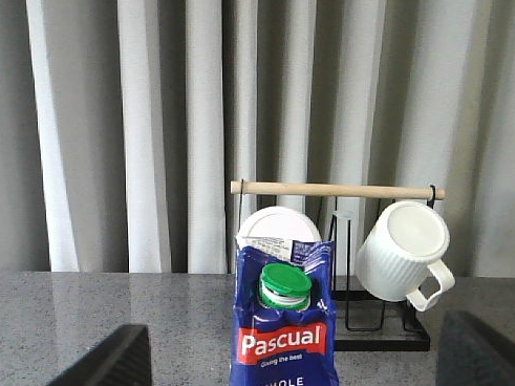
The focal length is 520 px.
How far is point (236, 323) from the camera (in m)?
0.284
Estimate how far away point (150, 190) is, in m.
0.714
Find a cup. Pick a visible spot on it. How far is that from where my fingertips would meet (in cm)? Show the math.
Where the fingertips would meet: at (303, 370), depth: about 11.6 cm
Cup: at (406, 243), depth: about 53.1 cm
Forward = object depth - fingertip depth = 53.1 - 11.6 = 41.5 cm
Right of the fingertips: about 10.4 cm
Down from the fingertips: about -1.2 cm
Distance = sqrt(forward^2 + right^2 + down^2) = sqrt(41.5^2 + 10.4^2 + (-1.2)^2) = 42.8 cm
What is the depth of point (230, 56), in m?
0.674
